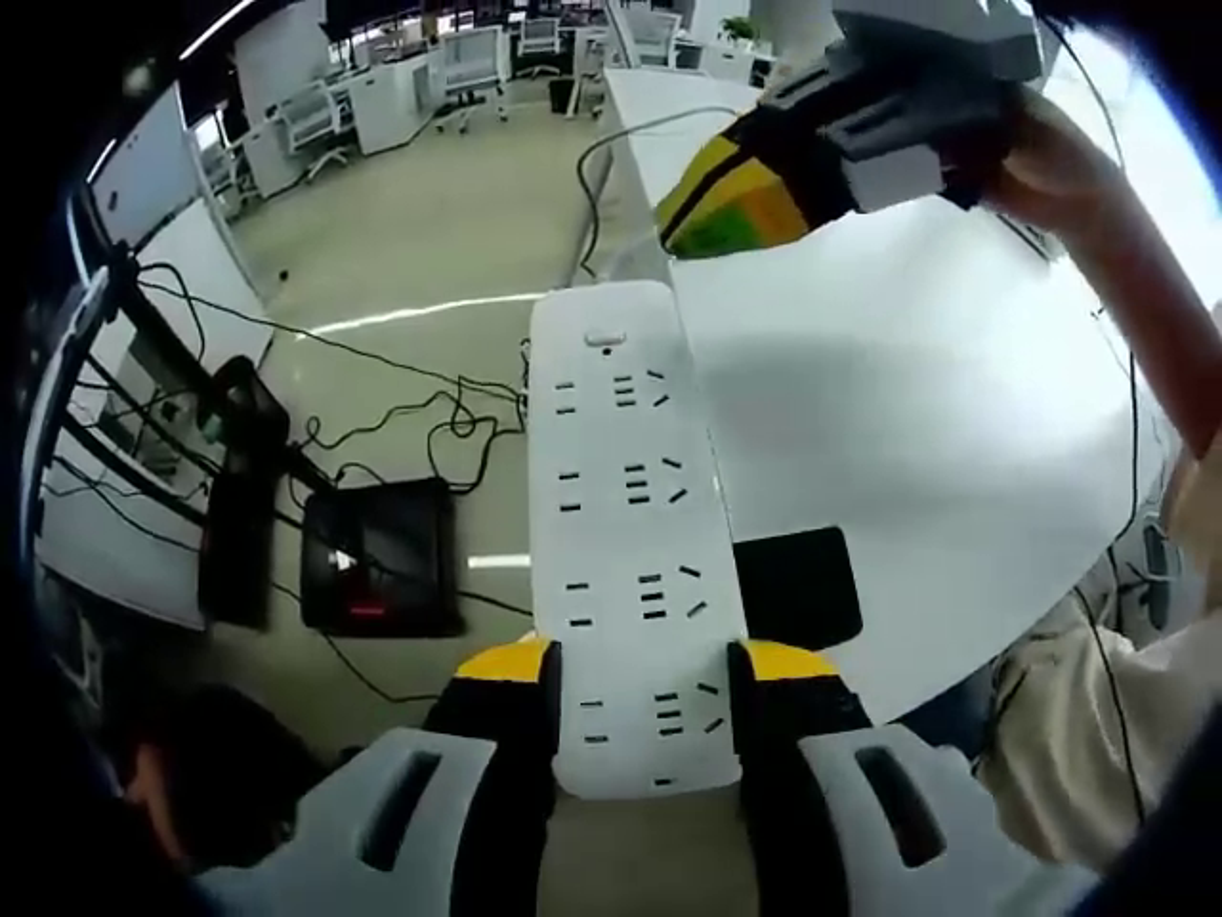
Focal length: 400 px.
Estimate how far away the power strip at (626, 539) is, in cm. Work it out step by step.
Physical span ≈ 7.1 cm
Opposite edges: (532, 553), (726, 526)
Span in the image = √((726 − 532)² + (553 − 526)²) = 196 px
Distance = focal length × physical span / span in the image = 400 × 7.1 / 196 = 14.5 cm
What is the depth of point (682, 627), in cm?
12.5
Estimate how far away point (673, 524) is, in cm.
14.2
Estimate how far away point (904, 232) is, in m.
0.33
